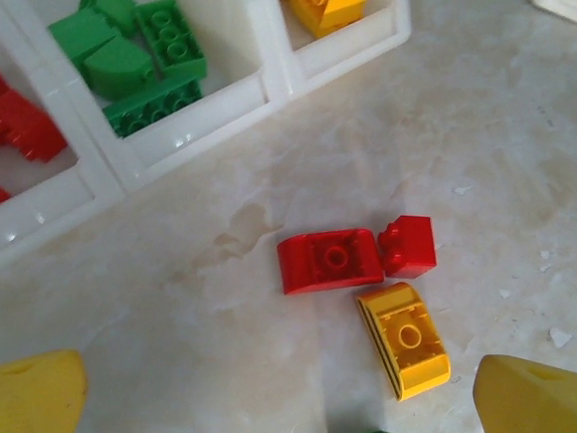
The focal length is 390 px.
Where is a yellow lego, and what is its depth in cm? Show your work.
Location: (413, 353)
Edge pixels: (386, 289), (427, 389)
Size in pixels = sqrt((427 - 386)**2 + (389 - 289)**2) = 108 px
Actual size ~ 5.9 cm
Depth = focal length * actual size / size in pixels = 390 * 5.9 / 108 = 21.3 cm
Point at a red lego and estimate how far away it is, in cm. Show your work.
Location: (326, 261)
Edge pixels: (280, 266), (377, 253)
Size in pixels = sqrt((377 - 280)**2 + (266 - 253)**2) = 98 px
Actual size ~ 5.9 cm
Depth = focal length * actual size / size in pixels = 390 * 5.9 / 98 = 23.5 cm
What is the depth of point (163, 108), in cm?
24.7
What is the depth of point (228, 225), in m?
0.256
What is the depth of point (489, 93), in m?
0.326
